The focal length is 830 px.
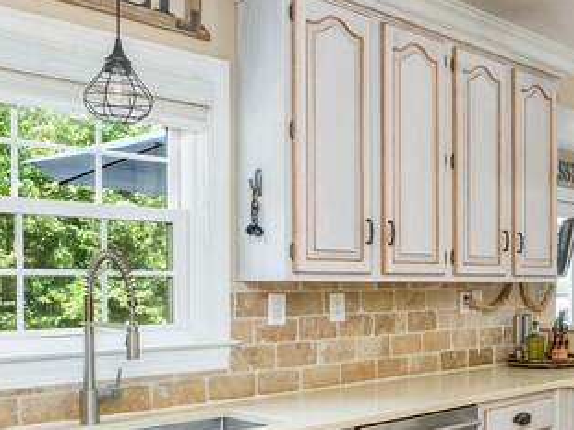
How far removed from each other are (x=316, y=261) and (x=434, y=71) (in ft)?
3.32

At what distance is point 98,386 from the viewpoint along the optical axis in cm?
268

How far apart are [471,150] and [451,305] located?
817 mm

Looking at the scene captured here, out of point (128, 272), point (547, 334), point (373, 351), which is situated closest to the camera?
point (128, 272)

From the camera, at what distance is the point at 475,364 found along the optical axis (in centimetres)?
406

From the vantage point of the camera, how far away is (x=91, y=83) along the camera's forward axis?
2617 mm

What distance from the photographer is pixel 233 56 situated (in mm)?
3059

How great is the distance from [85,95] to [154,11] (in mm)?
426

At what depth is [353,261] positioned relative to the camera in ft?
10.0

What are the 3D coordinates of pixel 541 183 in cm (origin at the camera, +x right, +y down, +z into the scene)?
(124, -15, 394)

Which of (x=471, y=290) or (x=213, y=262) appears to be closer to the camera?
(x=213, y=262)

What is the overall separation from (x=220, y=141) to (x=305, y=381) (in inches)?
38.6

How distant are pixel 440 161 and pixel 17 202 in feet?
5.38

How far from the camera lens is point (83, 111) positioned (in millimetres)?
2741

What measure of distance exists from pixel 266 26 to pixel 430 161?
2.95 ft

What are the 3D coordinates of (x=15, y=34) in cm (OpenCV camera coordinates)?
(-79, -53, 255)

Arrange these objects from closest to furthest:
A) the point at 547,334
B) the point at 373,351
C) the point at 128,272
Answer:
1. the point at 128,272
2. the point at 373,351
3. the point at 547,334

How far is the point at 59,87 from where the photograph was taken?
2.65 metres

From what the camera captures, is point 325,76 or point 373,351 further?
point 373,351

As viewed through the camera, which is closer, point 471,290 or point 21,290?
point 21,290

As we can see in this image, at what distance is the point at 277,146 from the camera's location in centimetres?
289

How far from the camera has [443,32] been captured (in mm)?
3413

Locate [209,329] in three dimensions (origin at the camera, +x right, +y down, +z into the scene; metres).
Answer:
(-0.26, 0.40, 2.98)
